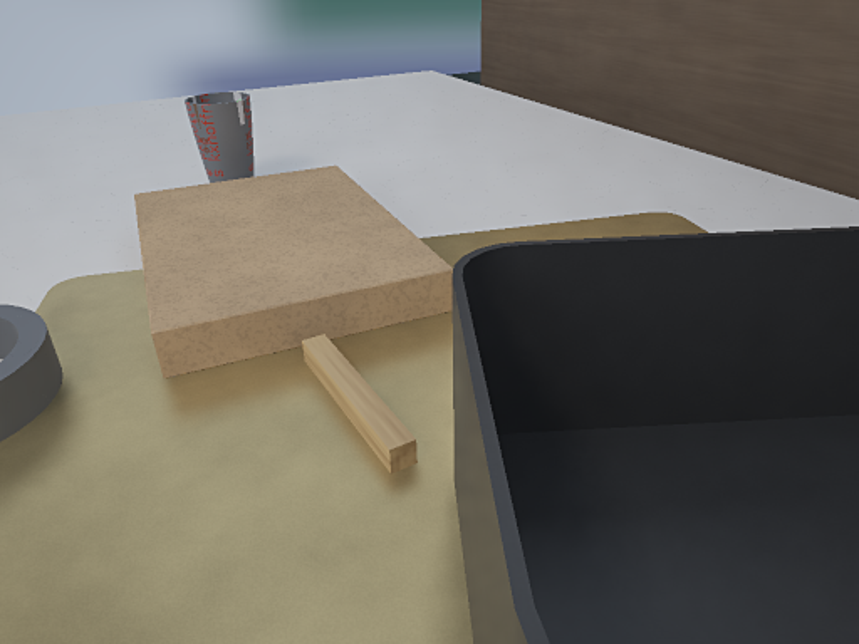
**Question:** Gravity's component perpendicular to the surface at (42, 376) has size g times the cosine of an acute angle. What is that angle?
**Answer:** About 90°

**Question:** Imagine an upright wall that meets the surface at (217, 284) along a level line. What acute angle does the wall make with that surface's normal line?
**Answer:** About 0°

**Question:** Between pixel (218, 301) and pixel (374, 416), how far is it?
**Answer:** About 108 mm

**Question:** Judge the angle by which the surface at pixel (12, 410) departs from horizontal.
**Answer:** About 90°

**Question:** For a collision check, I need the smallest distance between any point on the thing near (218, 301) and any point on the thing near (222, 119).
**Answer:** About 30 mm

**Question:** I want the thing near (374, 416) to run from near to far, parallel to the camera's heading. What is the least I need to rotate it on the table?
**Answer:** About 29°

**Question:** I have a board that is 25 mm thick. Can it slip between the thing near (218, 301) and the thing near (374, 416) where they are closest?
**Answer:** No

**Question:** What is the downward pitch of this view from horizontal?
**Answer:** About 30°

